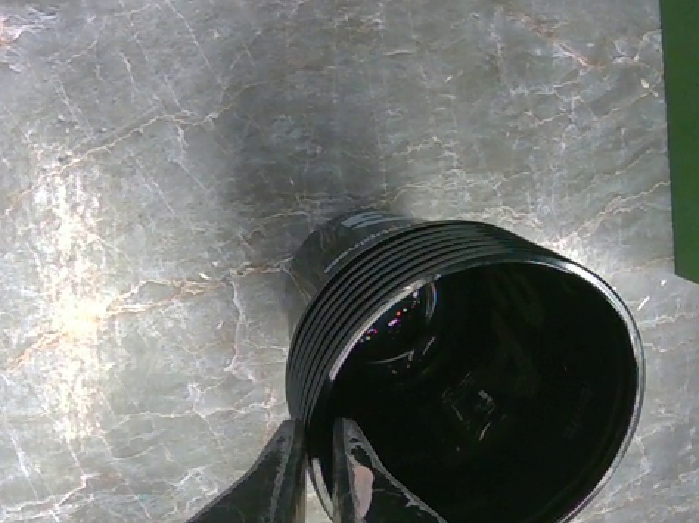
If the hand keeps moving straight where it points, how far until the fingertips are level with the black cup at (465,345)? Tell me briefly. 63 mm along the approach axis.
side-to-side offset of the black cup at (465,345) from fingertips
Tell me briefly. Just about 51 mm right.
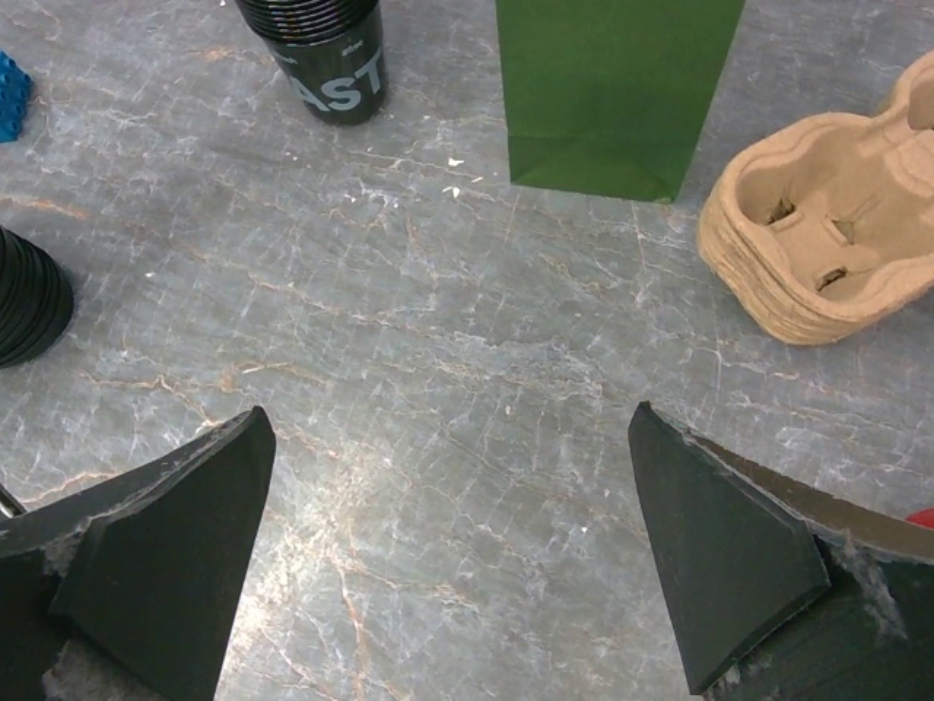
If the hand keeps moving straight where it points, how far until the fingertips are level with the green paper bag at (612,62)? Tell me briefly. 228 mm along the approach axis.
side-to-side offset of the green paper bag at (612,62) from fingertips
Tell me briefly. Just about 79 mm right.
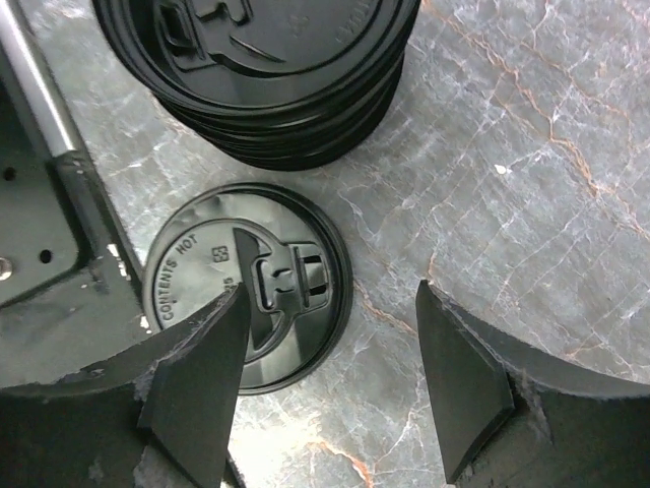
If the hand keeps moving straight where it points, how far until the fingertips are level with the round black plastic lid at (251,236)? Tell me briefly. 34 mm along the approach axis.
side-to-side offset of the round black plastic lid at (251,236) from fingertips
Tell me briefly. Just about 33 mm left.
